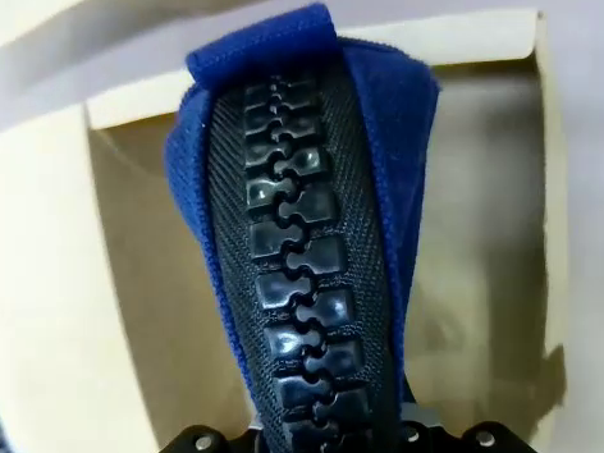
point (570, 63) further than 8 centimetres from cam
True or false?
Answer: True
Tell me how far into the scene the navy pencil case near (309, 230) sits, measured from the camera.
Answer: 7.3 centimetres
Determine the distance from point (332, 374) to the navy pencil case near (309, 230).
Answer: 2.3 centimetres
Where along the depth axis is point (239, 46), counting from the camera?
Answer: 8.4 centimetres
